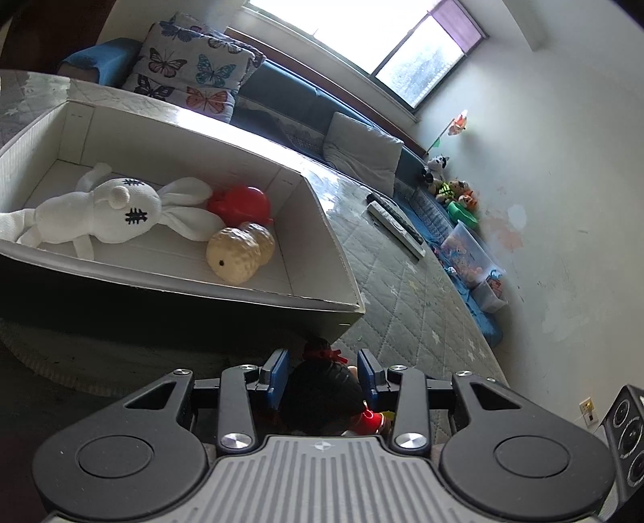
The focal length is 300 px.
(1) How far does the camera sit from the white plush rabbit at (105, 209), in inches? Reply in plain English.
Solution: The distance from the camera to the white plush rabbit at (105, 209) is 6.2 inches.
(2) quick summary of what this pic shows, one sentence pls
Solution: A gripper is held near a table covered in quilted grey fabric, with an open box of toys on it and a blue sofa by a window behind.
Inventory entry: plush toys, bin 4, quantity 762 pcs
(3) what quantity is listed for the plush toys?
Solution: 762 pcs
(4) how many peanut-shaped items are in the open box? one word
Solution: One
